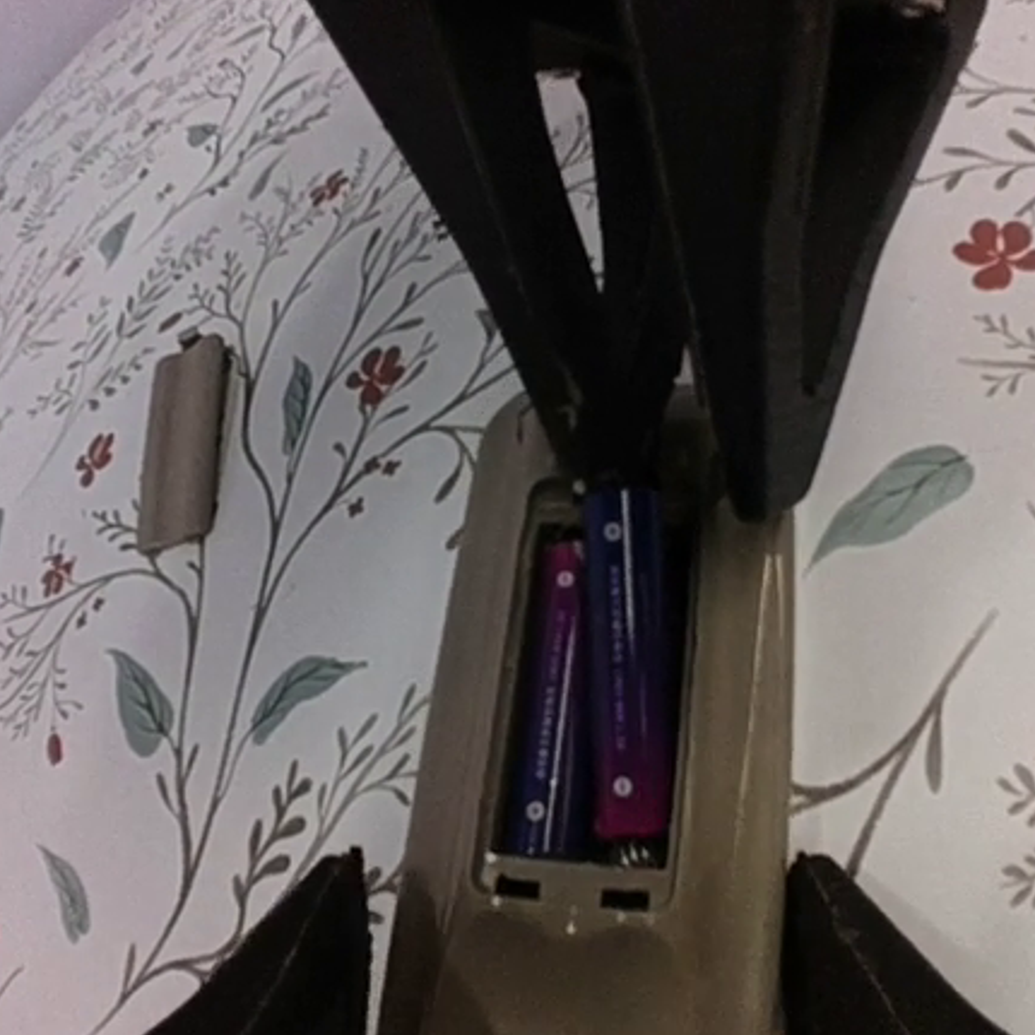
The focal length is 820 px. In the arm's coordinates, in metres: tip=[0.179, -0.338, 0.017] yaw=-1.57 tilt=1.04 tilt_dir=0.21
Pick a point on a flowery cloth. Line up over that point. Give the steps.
Flowery cloth: pixel (85, 749)
Where the gripper would land: (576, 895)
Gap right in the picture: about -0.120 m
Gap up in the picture: about 0.025 m
Picture right, in the arm's axes = (cos(yaw), sin(yaw)) = (cos(-1.57), sin(-1.57)) = (0.001, -1.000)
Picture up, in the arm's axes = (-sin(yaw), cos(yaw)) = (1.000, 0.001)
Move = gap right * picture right + gap up * picture up = -0.120 * (0.001, -1.000) + 0.025 * (1.000, 0.001) = (0.025, 0.120) m
Target = tip + move = (0.179, -0.338) + (0.025, 0.120) = (0.204, -0.218) m
Length of the move = sqrt(0.025^2 + 0.120^2) = 0.123 m
Lined up already (within 0.02 m)? 0.123 >= 0.02, so no
